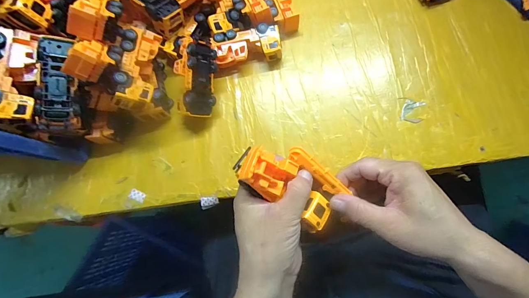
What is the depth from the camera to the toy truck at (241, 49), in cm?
40.1
